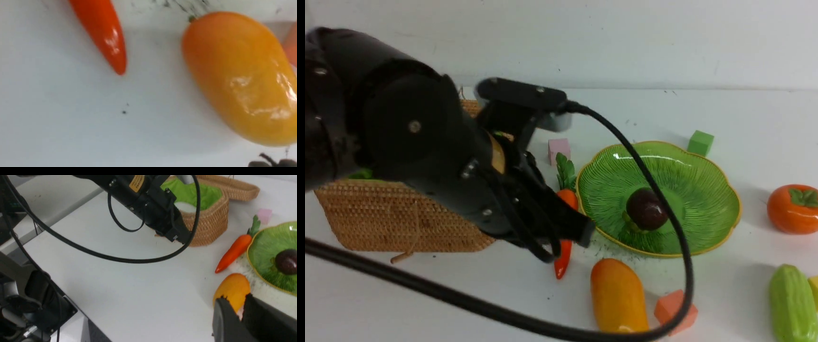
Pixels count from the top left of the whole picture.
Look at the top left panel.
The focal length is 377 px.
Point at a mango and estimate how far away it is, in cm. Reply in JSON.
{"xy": [248, 77], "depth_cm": 24.7}
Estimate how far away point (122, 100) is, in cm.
30.6
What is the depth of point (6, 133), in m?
0.284
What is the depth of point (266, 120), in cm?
24.7
